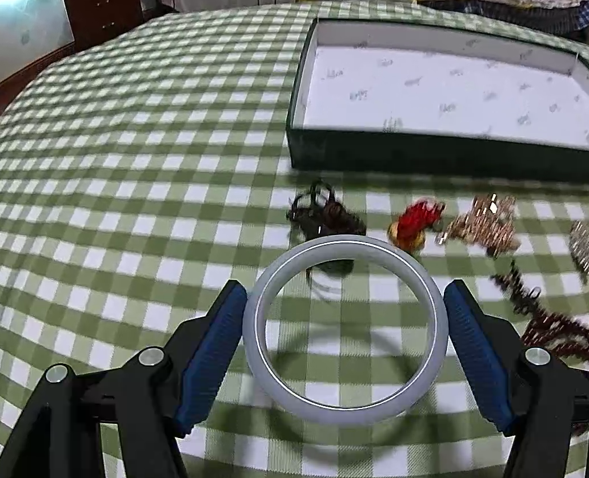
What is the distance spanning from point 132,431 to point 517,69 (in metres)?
0.440

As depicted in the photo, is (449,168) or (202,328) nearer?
(202,328)

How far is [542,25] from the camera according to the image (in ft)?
2.513

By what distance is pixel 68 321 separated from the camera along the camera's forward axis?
0.562ft

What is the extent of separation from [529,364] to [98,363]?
0.609 feet

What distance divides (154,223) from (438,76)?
0.928ft

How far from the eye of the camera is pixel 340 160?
216mm

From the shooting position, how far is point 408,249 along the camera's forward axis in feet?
0.603

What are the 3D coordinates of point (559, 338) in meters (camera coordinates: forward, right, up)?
(0.139, 0.133, -0.057)

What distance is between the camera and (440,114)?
0.256 metres

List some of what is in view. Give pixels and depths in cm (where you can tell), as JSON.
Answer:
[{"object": "green-walled tray", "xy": [460, 158], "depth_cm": 20.0}, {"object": "pale grey bangle", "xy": [347, 415]}, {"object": "green checked tablecloth", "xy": [118, 184], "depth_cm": 23.4}, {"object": "red ornament", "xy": [414, 224], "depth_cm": 17.9}, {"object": "wooden nightstand", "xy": [104, 1], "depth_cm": 144.0}]

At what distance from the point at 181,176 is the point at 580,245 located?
0.883ft

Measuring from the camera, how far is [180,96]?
30.1 cm

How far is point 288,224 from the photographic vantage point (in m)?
0.203

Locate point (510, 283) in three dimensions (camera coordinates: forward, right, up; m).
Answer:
(0.163, 0.114, -0.027)

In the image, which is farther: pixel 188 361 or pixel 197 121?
pixel 197 121

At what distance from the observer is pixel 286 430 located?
136 millimetres

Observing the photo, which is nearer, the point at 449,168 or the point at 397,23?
the point at 449,168
